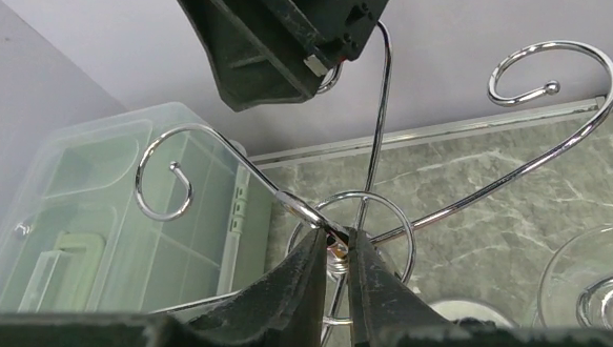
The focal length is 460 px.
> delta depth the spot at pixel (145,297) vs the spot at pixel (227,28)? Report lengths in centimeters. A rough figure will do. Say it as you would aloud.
Nineteen centimetres.
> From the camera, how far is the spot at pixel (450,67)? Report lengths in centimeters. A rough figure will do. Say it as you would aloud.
Fifty-five centimetres.
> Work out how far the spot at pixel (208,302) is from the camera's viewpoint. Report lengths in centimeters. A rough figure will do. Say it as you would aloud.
Forty-five centimetres.
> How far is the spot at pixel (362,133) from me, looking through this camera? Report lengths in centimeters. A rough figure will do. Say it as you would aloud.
Sixty-eight centimetres.
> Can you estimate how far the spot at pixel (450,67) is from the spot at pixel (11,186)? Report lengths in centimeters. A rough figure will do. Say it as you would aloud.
Fifty-one centimetres.
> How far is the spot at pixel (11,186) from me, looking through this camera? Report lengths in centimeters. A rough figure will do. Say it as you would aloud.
Fifty-two centimetres.
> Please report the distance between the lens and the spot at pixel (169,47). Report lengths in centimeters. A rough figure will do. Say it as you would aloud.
Fifty-seven centimetres.
